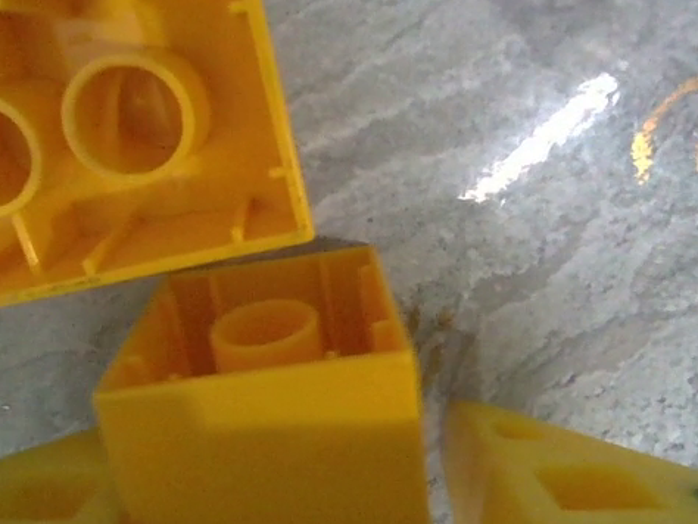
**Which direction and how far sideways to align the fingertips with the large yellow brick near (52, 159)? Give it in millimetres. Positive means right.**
-29

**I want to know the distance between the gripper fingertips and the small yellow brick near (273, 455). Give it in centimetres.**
3.7

